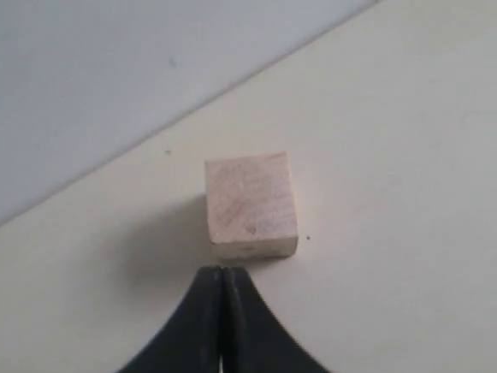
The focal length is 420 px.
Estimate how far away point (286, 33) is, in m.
0.240
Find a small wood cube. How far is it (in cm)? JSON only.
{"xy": [251, 204], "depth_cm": 18.8}
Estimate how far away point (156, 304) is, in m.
0.216
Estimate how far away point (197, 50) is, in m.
0.211
